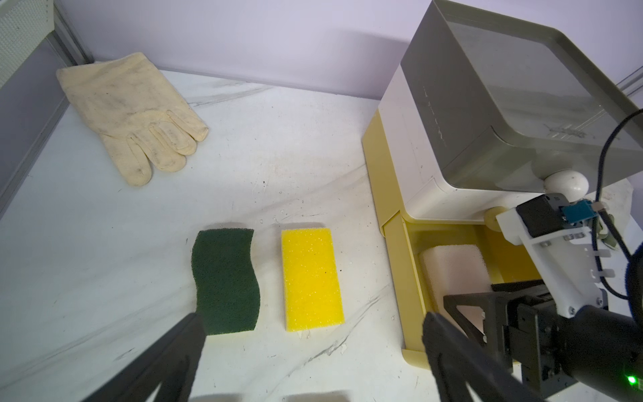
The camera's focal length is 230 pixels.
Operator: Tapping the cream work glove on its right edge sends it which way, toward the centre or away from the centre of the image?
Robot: Away from the centre.
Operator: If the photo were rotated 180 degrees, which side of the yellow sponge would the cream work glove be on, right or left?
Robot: Right.
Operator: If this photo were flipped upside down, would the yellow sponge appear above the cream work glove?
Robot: Yes.
